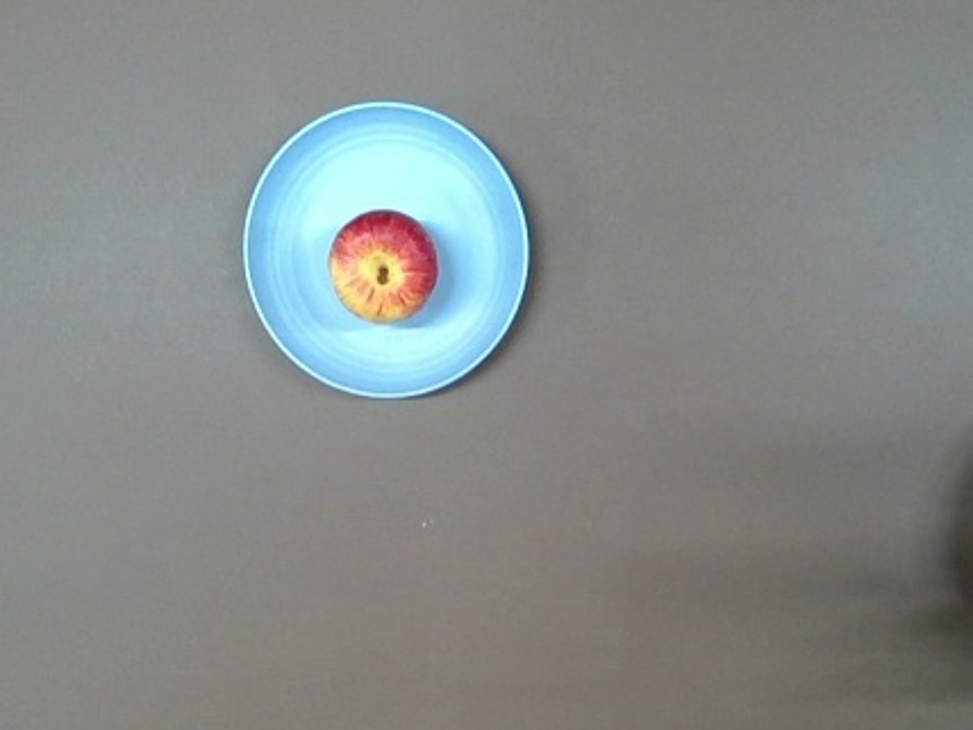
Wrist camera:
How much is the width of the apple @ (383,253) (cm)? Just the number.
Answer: 6.9
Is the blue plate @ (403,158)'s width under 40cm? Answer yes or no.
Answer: yes
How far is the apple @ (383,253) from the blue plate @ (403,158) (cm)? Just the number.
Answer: 8.7
